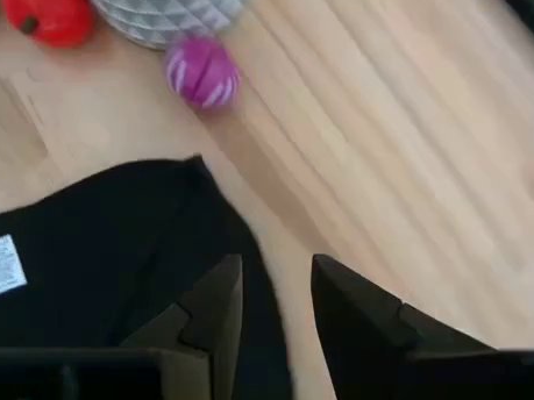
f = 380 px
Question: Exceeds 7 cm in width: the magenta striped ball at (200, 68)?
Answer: no

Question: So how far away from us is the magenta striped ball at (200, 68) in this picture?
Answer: 25.9 cm or so.

